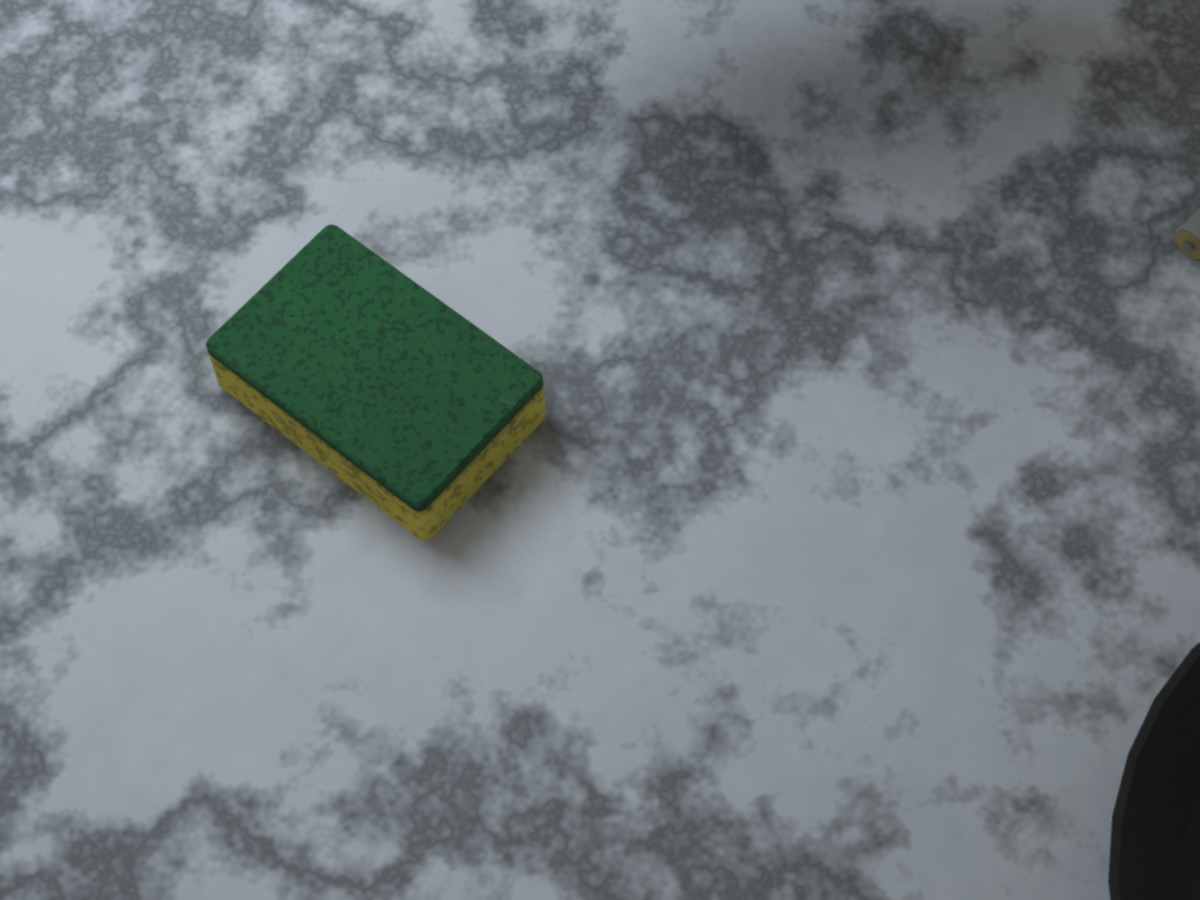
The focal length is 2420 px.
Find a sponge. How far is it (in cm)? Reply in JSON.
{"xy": [378, 380], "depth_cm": 83.0}
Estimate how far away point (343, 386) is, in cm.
82.9
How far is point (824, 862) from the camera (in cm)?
77.7
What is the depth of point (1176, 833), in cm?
76.9
